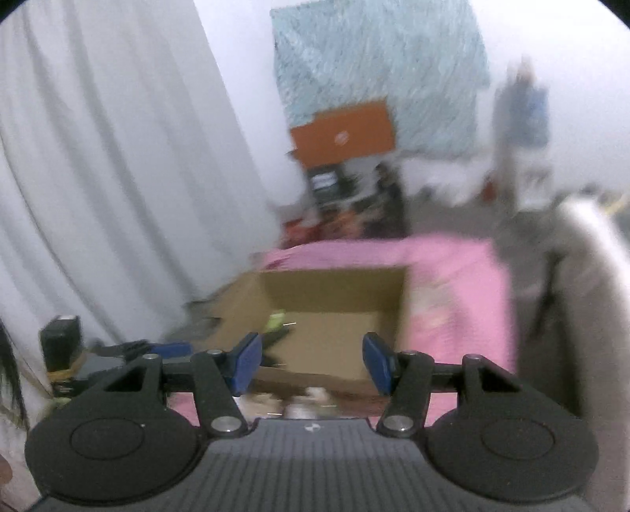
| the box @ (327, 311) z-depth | 23 inches |
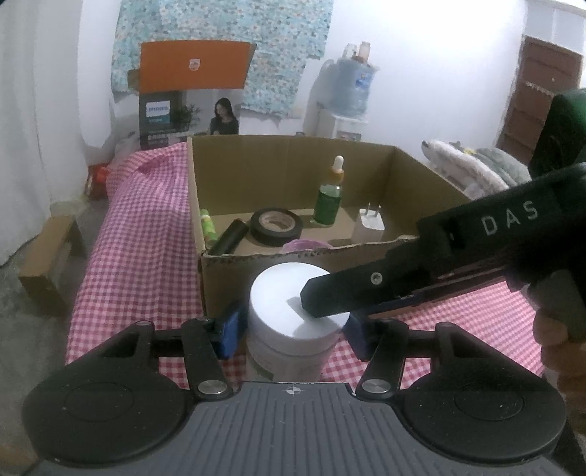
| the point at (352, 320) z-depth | 4 inches |
